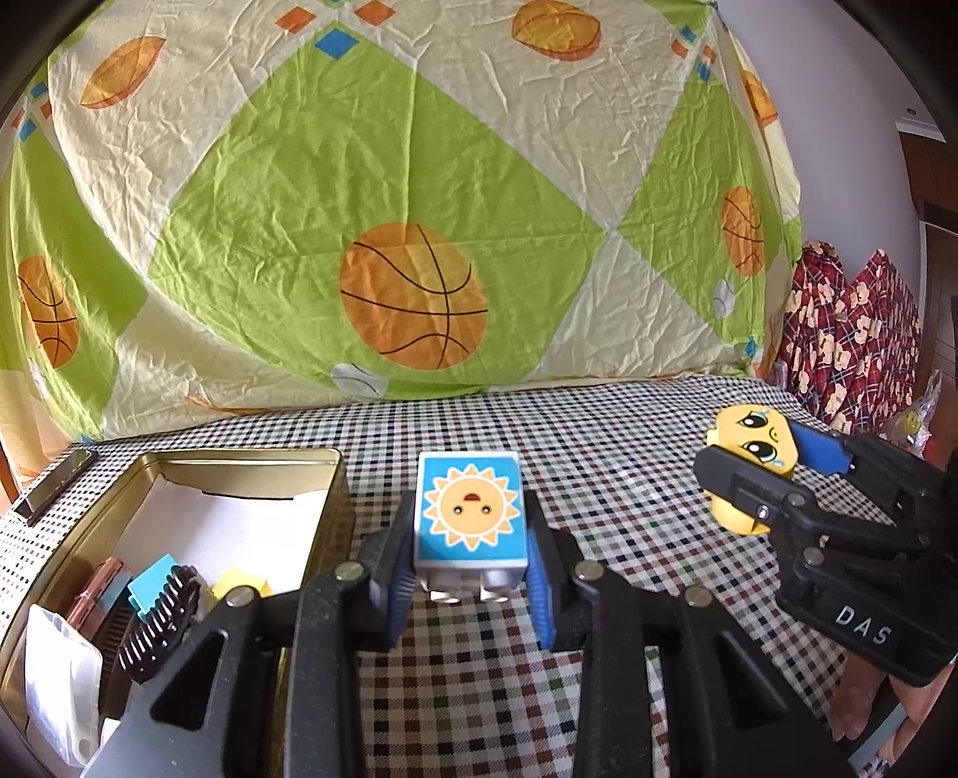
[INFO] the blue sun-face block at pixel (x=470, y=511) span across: 0.031 m
